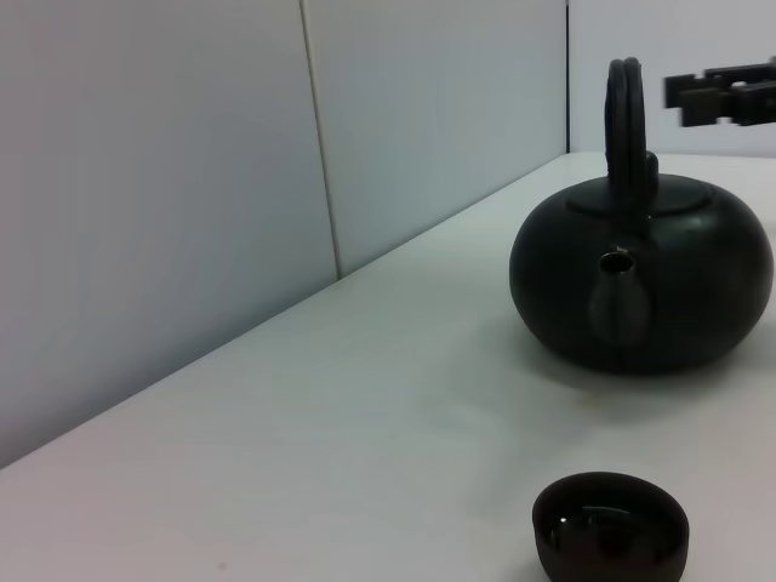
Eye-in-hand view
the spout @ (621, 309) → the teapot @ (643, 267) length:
2.3 centimeters
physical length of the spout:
4.8 centimeters
